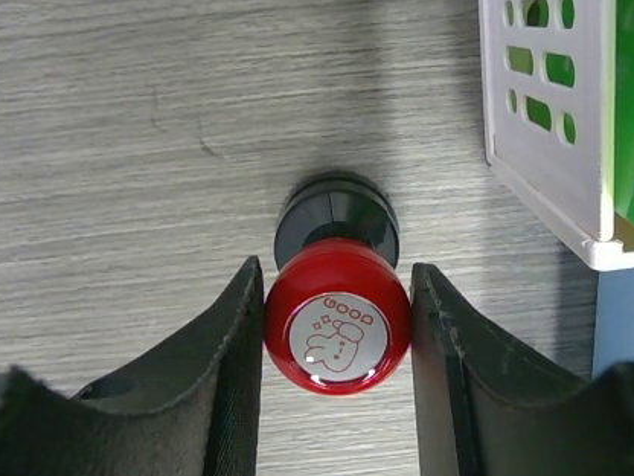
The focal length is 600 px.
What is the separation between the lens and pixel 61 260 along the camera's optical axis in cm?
21.5

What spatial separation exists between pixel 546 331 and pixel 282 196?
4.32 inches

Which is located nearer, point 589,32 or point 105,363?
point 589,32

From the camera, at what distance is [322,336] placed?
137 millimetres

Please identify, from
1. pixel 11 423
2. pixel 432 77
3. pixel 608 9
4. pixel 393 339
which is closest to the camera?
pixel 11 423

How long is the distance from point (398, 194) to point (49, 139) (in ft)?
0.38

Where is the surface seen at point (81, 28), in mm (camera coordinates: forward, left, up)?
(187, 73, 66)

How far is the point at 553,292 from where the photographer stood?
0.21 meters

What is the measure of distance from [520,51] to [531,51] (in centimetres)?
1.0

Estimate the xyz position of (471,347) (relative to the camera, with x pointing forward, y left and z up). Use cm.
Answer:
(9.1, -2.4, -1.7)

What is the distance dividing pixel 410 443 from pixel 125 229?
0.14m

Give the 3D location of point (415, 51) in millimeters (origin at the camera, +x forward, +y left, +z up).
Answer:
(186, -31, 60)

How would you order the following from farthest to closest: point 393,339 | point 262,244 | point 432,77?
point 262,244 → point 432,77 → point 393,339

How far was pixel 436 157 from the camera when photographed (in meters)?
0.20

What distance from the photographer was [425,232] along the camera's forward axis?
0.21 m

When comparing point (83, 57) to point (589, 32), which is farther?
point (83, 57)

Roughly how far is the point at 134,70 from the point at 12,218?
6.8 cm

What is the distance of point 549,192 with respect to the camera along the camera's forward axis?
0.456 feet

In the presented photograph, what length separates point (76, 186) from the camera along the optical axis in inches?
8.10

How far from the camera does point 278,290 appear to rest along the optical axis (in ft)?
0.46

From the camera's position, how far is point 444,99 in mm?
191

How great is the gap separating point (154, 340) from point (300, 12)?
127 millimetres

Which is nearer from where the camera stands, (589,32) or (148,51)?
(589,32)
